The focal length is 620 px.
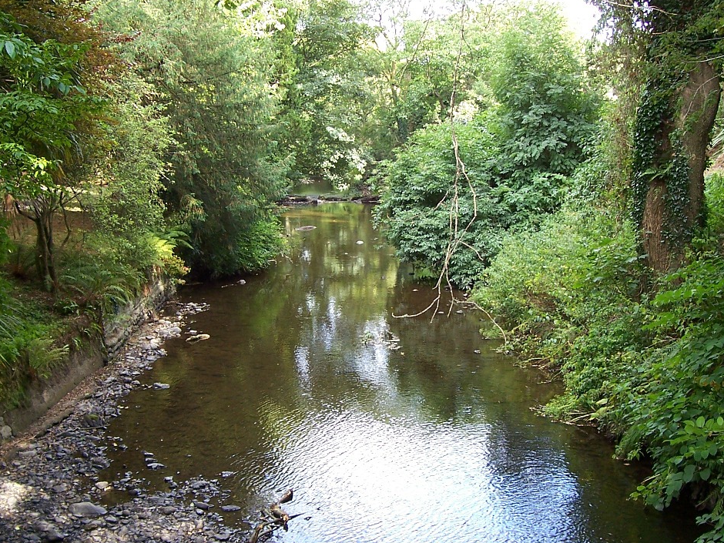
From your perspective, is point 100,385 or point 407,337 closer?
point 100,385

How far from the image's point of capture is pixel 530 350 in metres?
11.3

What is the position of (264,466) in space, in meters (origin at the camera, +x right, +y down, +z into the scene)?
(-1.17, 2.33, 7.31)

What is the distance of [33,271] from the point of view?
1027 centimetres

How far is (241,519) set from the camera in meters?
6.19

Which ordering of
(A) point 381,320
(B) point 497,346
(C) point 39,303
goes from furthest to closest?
(A) point 381,320 → (B) point 497,346 → (C) point 39,303

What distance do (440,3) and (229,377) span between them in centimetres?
655

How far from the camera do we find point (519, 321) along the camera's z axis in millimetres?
12093

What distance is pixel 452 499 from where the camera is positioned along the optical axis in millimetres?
6802

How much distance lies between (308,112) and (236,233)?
11.7m

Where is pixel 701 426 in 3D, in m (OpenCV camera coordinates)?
(2.84, 1.30, 5.17)

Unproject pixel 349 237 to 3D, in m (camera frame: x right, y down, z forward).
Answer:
(-0.56, -1.46, 26.93)

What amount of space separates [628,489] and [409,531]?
2634 mm

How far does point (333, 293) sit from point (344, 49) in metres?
16.1

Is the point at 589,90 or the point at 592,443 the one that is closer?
the point at 592,443

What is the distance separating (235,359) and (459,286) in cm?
674

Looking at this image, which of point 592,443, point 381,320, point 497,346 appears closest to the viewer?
point 592,443

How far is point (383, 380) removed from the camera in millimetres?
10490

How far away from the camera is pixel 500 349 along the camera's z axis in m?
11.8

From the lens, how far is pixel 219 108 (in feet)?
50.7

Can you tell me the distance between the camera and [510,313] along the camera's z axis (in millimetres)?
12424

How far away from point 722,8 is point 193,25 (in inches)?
454

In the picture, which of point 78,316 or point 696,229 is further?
point 78,316
